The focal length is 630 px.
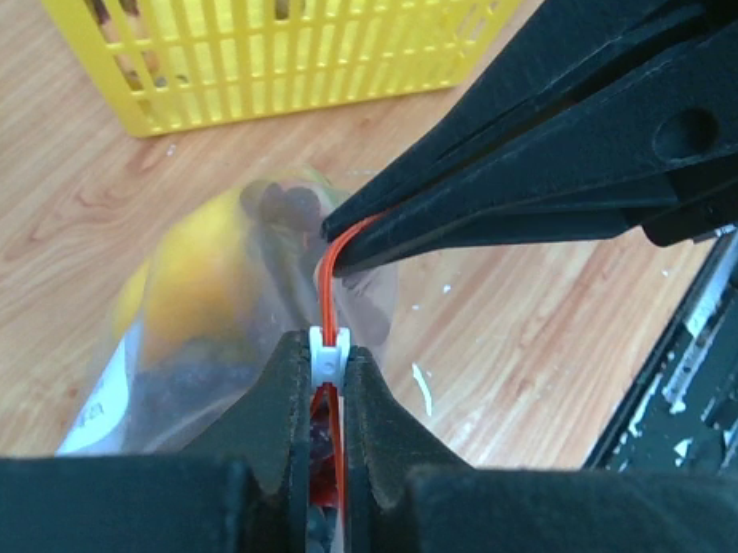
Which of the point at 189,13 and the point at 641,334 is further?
the point at 641,334

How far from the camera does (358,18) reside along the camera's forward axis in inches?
14.06

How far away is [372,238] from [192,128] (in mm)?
345

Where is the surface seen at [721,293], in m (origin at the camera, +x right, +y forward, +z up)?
(0.255, 0.464, -0.012)

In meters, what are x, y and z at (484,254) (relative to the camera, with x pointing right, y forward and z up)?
(0.081, 0.444, 0.015)

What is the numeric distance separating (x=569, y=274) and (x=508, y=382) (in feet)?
0.307

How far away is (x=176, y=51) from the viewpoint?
0.350 m

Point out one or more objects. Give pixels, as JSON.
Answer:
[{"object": "red-orange zipper", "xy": [328, 286]}, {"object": "yellow bell pepper", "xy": [211, 264]}]

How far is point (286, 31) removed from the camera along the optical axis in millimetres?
348

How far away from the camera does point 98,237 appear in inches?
15.99

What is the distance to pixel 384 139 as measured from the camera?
463mm

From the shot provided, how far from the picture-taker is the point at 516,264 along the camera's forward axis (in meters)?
0.445

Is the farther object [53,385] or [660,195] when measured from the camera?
[53,385]

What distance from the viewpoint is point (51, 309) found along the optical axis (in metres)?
0.385

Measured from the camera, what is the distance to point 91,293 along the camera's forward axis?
39.3 cm

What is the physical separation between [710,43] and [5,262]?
0.413m

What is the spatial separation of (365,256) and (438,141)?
0.100ft

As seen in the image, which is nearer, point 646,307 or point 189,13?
point 189,13
